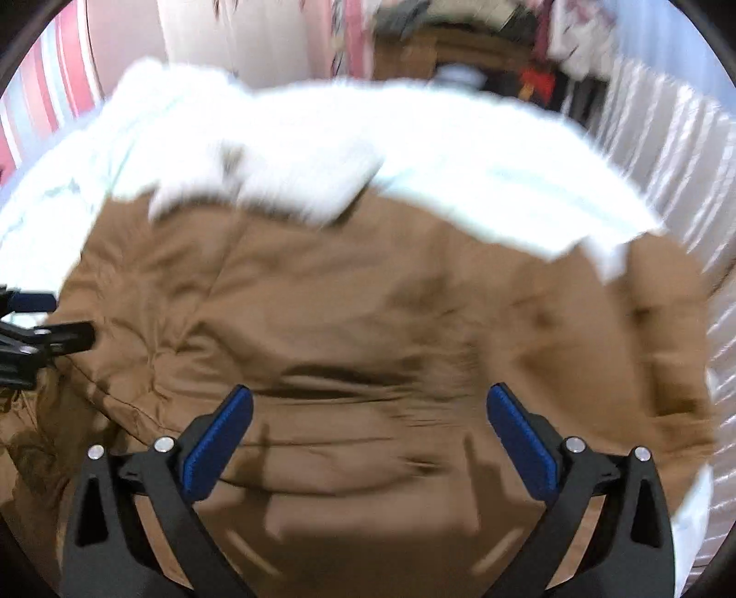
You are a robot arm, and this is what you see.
how far apart the point at (216, 195) and the point at (448, 116)
Answer in cm. Digits only.
43.7
Need the closer of the point at (174, 172) and the point at (448, 116) to the camera.
point at (174, 172)
What's the distance to the point at (190, 123) from the camera position (cm)? Digits only.
47.6
